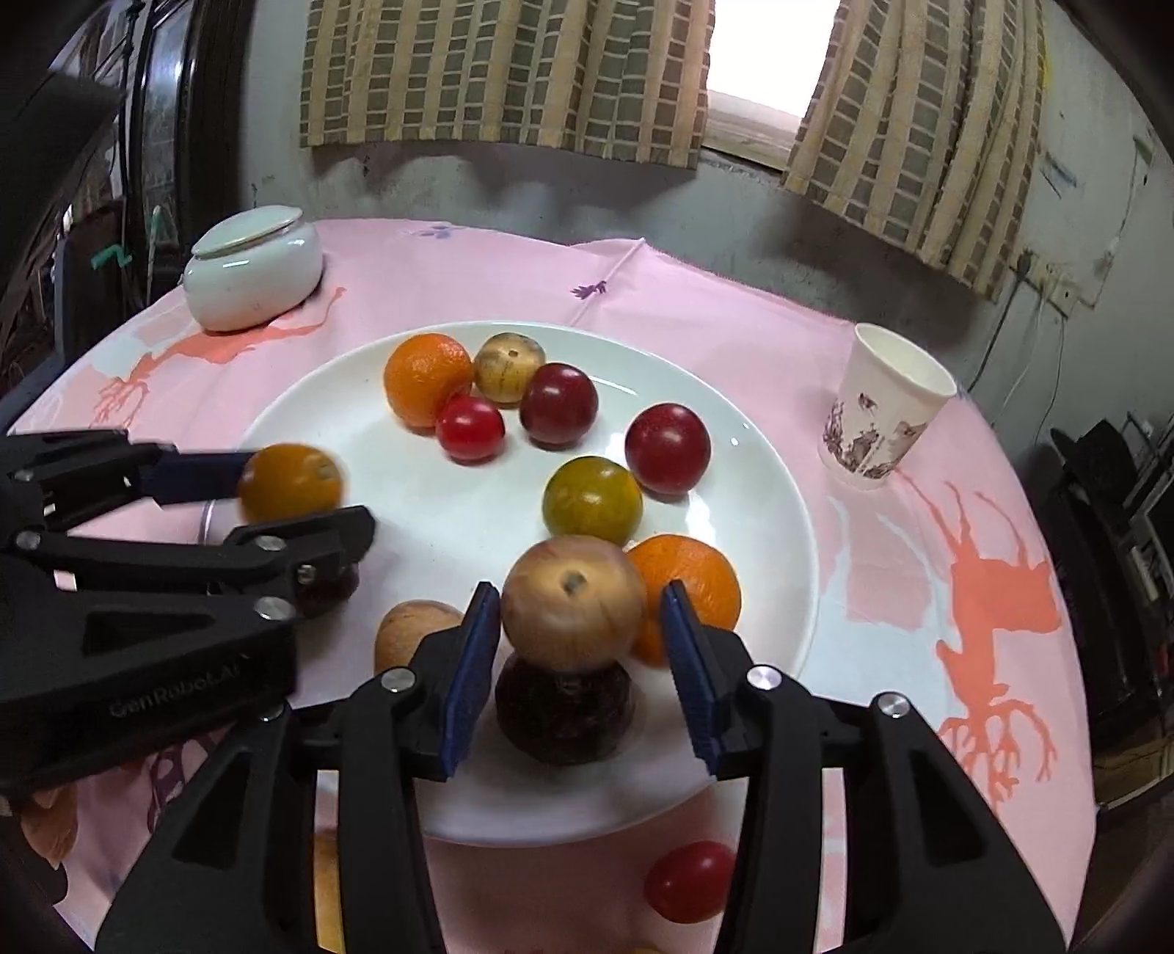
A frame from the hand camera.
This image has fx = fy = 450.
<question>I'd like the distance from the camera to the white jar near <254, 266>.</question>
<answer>It's 25.6 cm away.</answer>
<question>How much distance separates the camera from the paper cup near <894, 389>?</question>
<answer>Somewhere near 19.1 cm.</answer>
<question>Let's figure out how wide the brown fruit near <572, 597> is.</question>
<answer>3.5 cm wide.</answer>
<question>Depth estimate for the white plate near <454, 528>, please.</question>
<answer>About 18.6 cm from the camera.</answer>
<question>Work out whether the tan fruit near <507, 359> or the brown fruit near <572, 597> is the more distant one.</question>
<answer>The tan fruit sits farther back.</answer>
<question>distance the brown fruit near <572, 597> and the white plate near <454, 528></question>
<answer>10.0 cm</answer>
